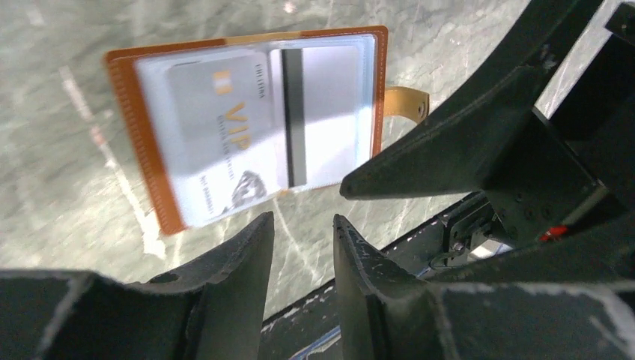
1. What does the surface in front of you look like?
It is a grey, marbled surface with pale streaks and shiny reflections.
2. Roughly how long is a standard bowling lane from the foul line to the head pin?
About 18 metres (60 feet)
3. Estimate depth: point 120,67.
Estimated at 146 mm.
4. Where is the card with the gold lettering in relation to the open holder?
The card is in the left side of the open holder, behind a clear sleeve.
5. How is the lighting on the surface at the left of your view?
Bright, with blurry spots of glare
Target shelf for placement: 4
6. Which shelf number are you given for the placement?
You are given shelf number 4.
